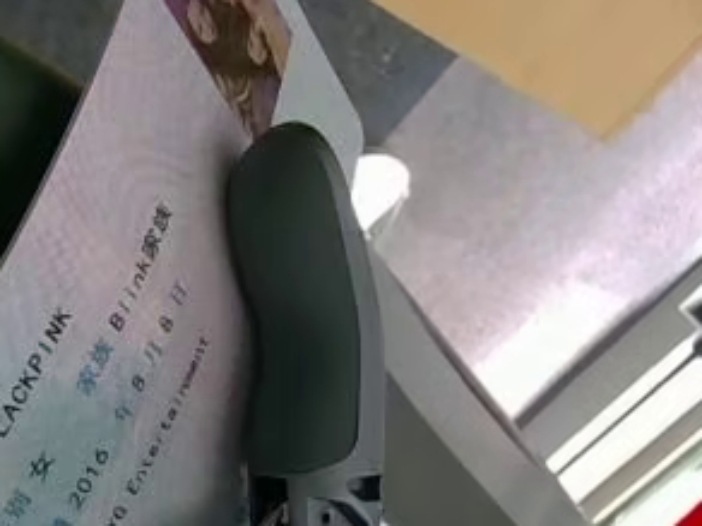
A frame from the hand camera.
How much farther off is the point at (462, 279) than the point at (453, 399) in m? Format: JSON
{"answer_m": 1.09}
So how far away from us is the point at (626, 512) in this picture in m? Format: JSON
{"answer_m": 4.15}
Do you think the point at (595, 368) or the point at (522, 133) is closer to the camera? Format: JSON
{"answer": "point at (522, 133)"}
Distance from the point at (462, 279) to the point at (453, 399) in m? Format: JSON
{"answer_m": 1.11}
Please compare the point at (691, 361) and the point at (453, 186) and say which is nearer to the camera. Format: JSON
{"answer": "point at (453, 186)"}
